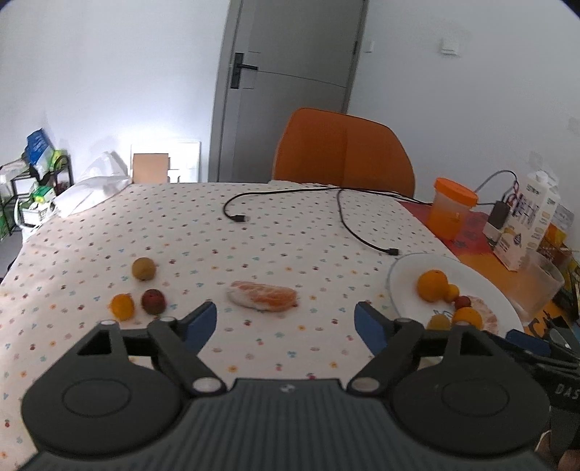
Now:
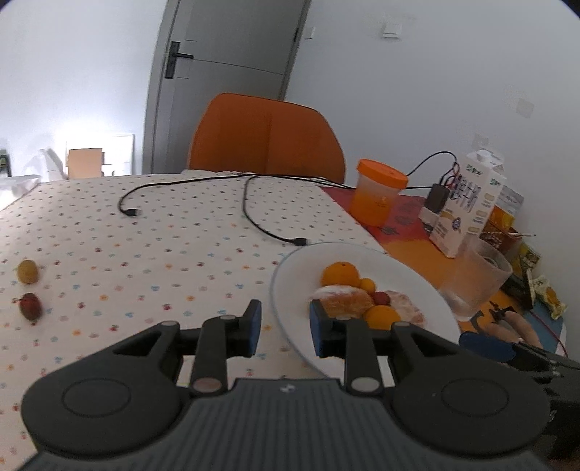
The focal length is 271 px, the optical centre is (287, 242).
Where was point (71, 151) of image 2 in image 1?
[136, 155]
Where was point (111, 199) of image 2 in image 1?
[213, 204]
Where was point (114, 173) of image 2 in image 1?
[182, 178]
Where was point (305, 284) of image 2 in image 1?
[407, 288]
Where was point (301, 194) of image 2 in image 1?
[384, 208]
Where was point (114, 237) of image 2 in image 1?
[227, 240]
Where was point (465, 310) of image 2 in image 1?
[525, 317]
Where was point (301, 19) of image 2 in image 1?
[359, 32]
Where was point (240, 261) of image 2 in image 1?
[348, 267]
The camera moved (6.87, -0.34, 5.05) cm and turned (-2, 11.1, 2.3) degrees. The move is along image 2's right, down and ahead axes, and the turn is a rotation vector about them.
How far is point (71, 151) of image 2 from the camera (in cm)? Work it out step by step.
Match in image 1: (136, 155)
Lens distortion: too large to triangulate
Depth by eye ≈ 116.3 cm
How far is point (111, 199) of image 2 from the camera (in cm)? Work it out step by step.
Match in image 1: (213, 204)
Lens distortion: too large to triangulate
Depth by eye ≈ 36.3 cm
